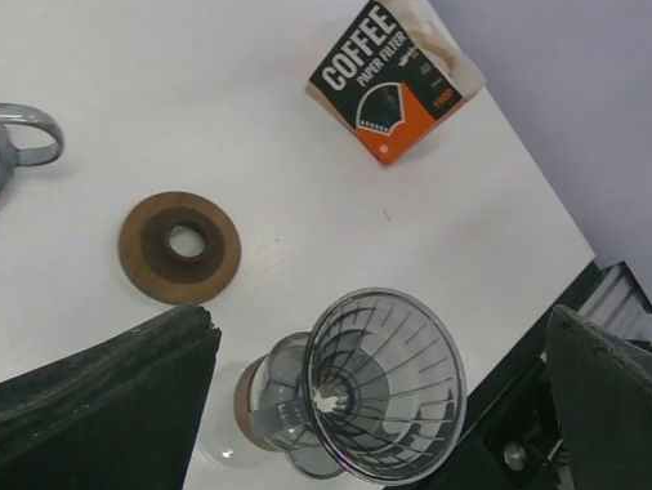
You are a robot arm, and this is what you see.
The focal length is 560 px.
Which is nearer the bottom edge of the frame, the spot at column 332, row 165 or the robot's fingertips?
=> the robot's fingertips
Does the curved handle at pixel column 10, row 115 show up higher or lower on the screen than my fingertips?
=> higher
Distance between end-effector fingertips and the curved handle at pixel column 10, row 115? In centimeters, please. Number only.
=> 35.2
